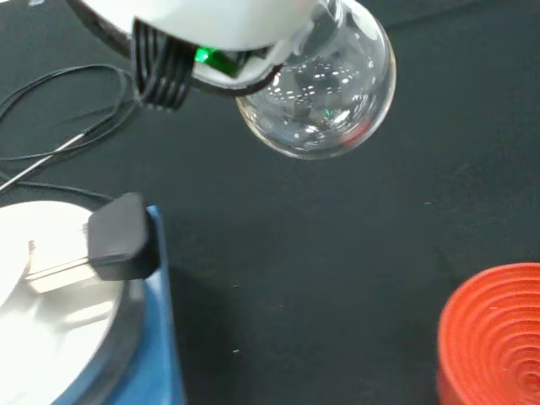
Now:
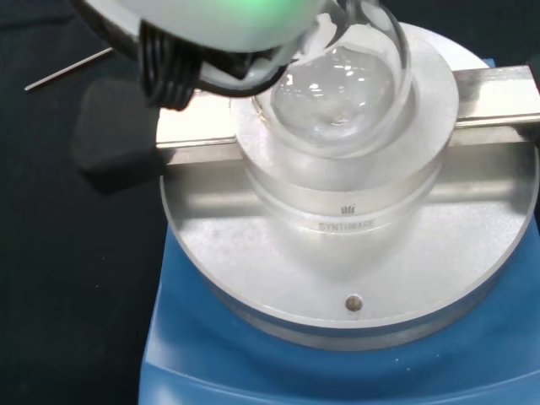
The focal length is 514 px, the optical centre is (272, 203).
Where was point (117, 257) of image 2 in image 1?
out of view
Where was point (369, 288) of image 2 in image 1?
out of view
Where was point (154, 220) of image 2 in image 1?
out of view
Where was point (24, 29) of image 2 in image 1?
out of view
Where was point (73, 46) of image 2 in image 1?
out of view
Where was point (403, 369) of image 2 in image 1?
out of view
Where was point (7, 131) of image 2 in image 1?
out of view
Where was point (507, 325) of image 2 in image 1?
out of view
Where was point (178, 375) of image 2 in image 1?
out of view
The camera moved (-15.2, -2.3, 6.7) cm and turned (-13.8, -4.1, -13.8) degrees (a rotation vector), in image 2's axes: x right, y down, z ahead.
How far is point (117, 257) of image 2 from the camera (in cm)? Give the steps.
In image 1: out of view, so can't triangulate
Depth by eye ≈ 29.4 cm
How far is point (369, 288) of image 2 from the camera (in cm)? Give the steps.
In image 1: out of view, so can't triangulate
Depth by eye ≈ 17.2 cm
